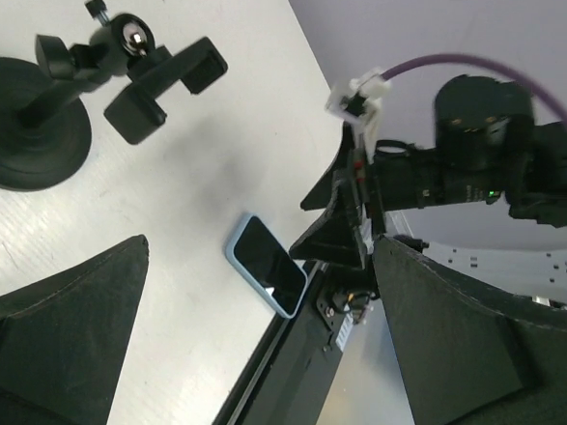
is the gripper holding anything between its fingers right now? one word No
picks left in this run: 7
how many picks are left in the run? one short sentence There are 7 picks left.
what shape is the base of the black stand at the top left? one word Round
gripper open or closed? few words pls open, fingers wide apart
What is the distance that the fingertips are from the phone stand near (x=20, y=136)? (Unit: inches) Something like 10.1 in.
